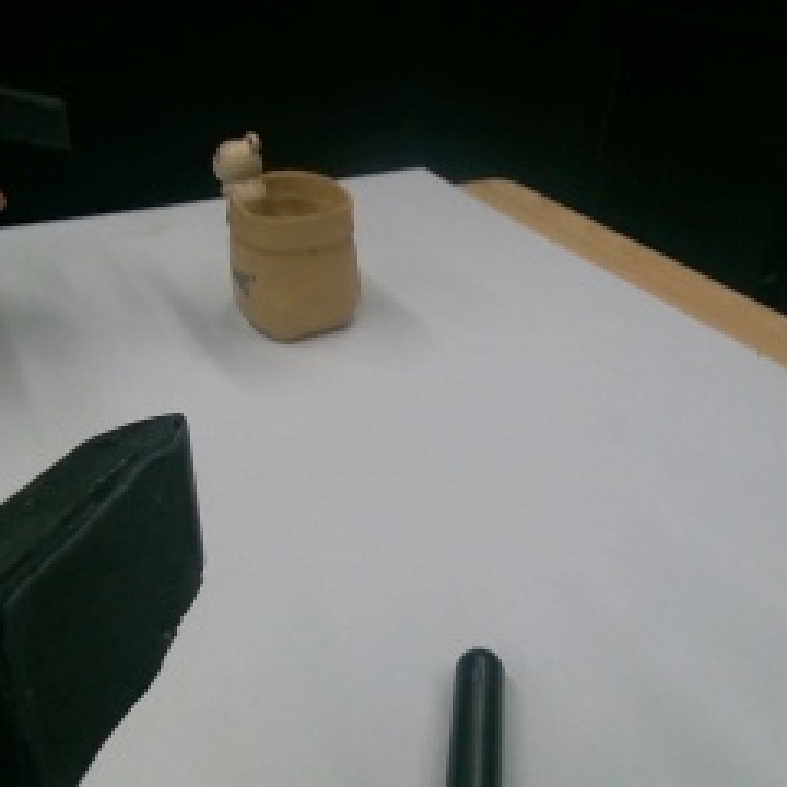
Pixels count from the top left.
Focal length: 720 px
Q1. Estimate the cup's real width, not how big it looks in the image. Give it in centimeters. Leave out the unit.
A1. 7.2

